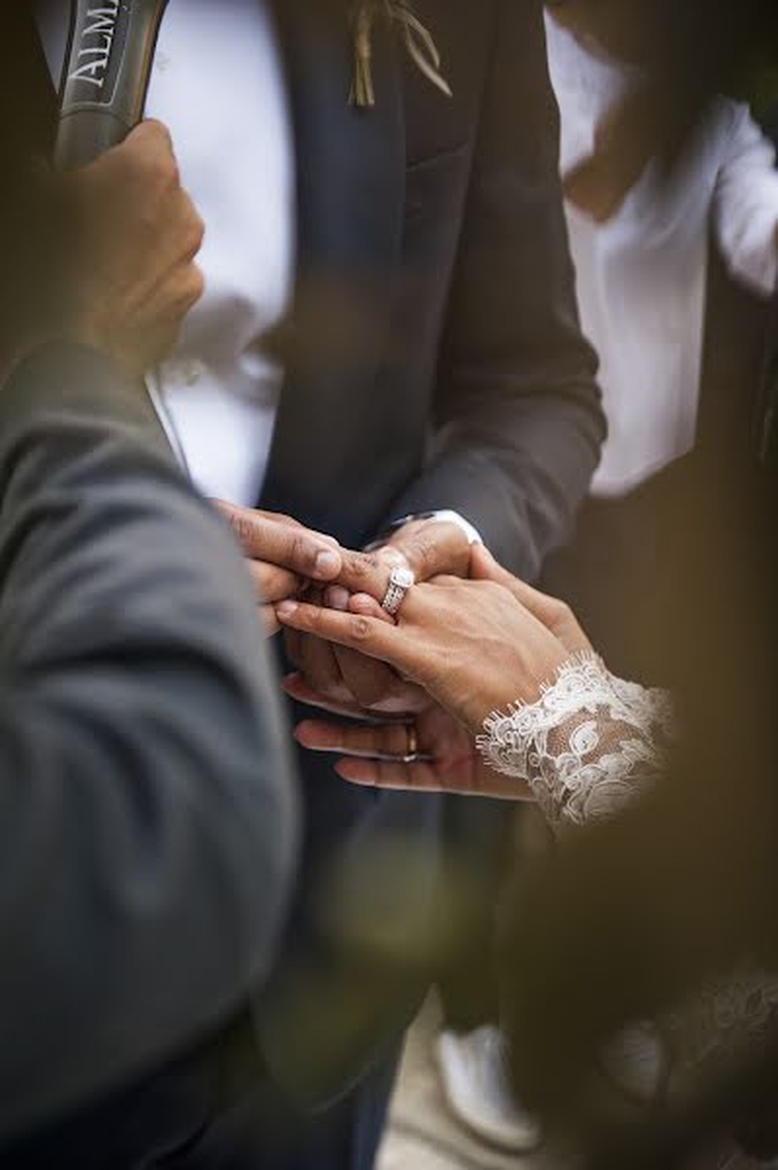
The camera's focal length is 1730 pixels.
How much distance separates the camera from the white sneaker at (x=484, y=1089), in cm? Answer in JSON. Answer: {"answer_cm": 132.5}
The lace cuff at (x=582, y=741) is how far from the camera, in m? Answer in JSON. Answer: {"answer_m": 0.962}
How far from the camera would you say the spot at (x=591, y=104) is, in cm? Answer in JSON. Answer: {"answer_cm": 100.1}
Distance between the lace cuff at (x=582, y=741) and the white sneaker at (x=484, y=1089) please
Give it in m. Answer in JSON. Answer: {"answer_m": 0.472}
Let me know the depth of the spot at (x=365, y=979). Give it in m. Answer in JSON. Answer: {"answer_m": 1.102}
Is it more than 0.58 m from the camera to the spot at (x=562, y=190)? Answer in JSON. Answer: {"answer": true}
